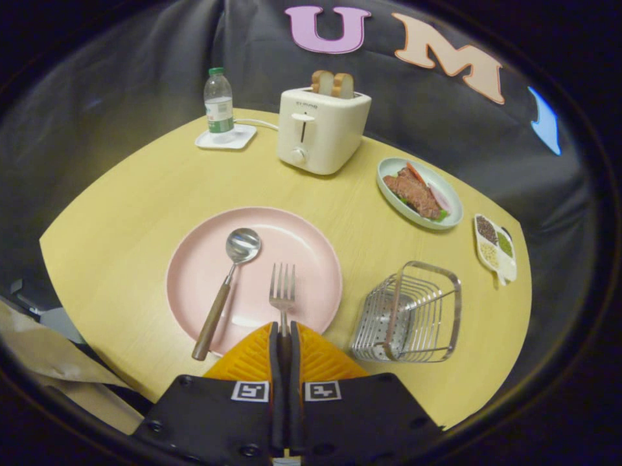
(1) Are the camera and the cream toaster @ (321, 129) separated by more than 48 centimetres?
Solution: No.
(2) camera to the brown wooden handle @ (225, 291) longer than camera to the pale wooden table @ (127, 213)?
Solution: No.
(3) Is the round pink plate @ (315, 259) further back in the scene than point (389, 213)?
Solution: No.
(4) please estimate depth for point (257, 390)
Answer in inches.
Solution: 2.2
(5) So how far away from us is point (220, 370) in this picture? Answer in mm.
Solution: 73
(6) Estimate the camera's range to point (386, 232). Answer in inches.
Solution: 12.9
